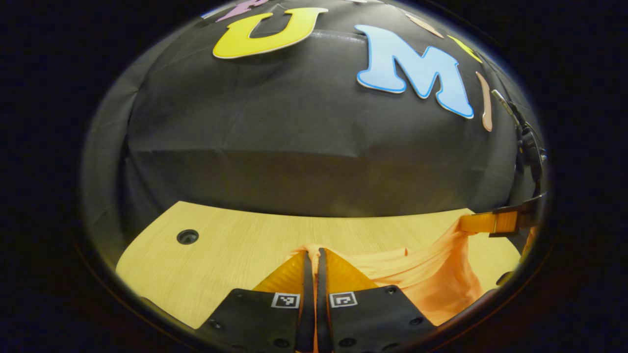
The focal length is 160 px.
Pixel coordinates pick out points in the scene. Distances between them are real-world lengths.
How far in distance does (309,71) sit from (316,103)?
92mm

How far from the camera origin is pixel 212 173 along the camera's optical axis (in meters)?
0.320

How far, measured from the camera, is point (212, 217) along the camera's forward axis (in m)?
0.313

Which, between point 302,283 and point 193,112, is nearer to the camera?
point 302,283

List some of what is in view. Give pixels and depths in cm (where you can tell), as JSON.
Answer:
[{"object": "orange shirt", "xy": [431, 279]}, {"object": "wooden table", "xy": [230, 245], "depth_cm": 24.2}]

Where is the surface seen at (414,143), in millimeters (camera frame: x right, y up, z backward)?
(245, 102, -316)

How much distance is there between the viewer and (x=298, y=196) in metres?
0.350

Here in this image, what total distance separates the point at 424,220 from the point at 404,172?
18.7 centimetres

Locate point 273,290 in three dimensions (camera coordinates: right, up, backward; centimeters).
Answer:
(-2.4, -7.3, -6.8)

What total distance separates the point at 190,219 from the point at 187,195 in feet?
0.344

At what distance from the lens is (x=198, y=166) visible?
1.023ft

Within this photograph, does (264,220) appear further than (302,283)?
Yes

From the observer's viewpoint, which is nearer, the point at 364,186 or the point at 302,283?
the point at 302,283

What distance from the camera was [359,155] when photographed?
32.0 centimetres

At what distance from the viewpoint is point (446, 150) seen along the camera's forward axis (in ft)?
1.082

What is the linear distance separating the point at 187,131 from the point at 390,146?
1.622ft

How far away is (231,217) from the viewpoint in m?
0.328

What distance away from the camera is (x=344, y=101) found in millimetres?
281
